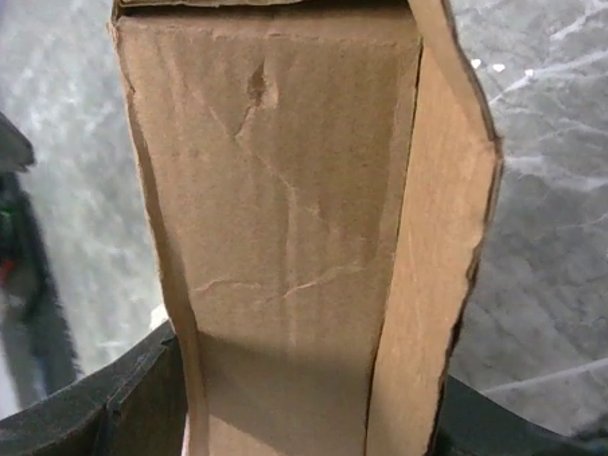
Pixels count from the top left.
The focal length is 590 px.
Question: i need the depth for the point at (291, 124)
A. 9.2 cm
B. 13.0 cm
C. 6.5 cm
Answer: A

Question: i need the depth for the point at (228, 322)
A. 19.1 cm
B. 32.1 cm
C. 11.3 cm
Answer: C

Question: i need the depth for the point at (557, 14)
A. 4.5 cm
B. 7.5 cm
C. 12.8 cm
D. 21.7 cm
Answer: D

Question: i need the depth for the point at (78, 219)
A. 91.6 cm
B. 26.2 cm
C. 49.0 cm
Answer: C

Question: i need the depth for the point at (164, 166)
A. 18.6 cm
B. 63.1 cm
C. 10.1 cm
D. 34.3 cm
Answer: C

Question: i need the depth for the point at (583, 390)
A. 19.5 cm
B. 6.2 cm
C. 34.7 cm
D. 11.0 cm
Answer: A

